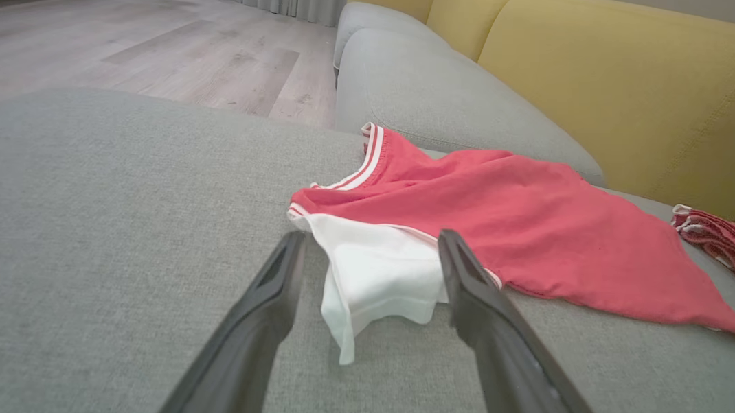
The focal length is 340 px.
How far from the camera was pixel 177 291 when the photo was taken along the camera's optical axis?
0.614ft

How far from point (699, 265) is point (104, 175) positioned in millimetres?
598

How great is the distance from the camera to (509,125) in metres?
0.697

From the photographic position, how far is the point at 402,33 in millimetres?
1428

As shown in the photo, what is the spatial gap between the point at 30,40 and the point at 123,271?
1.885 meters

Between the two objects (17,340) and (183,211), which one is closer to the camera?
(17,340)

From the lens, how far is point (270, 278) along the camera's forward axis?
8.6 cm

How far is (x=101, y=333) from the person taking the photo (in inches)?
6.34

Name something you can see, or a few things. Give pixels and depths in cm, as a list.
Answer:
- yellow backrest (652, 90): 69.5 cm
- red garment (514, 226): 29.8 cm

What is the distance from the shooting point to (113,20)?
6.062 feet

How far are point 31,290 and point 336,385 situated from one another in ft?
0.550

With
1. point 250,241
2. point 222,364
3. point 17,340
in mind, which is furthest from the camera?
point 250,241

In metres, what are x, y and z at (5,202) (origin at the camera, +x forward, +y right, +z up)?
(0.211, -0.238, 0.003)

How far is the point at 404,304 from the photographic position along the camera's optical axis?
0.645 feet

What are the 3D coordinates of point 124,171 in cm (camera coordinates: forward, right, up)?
(26.0, -19.0, 2.8)

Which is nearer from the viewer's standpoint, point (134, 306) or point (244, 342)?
point (244, 342)

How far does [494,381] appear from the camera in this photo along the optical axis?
2.71 inches

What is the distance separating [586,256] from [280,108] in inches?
51.68
